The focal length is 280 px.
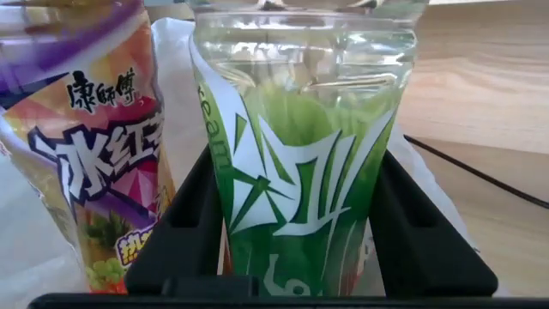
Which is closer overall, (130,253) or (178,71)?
(130,253)

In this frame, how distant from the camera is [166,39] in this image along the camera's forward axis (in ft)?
0.658

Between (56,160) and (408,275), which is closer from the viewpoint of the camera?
(408,275)

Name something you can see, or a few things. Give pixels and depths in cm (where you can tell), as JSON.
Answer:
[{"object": "iced tea pouch", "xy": [86, 154], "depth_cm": 9.7}, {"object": "green label", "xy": [299, 163]}]

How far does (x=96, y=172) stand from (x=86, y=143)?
0.013 meters

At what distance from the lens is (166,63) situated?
0.204 m

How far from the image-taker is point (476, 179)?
0.277 m

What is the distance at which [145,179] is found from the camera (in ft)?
0.381

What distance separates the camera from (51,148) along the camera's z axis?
92mm

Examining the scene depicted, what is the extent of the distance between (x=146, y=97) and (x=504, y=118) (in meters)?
0.374

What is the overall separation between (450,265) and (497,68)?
1.069 ft

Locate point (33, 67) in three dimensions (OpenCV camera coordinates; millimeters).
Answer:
(-71, -26, 82)

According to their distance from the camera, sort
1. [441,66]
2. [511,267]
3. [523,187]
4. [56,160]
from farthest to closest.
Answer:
[441,66], [523,187], [511,267], [56,160]

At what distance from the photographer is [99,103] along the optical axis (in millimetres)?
94

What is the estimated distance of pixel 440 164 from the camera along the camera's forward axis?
30.2 cm

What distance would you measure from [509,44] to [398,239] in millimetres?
322

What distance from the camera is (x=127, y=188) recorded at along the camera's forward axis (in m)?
0.113

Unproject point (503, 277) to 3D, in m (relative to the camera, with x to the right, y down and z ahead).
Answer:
(0.147, 0.078, 0.183)
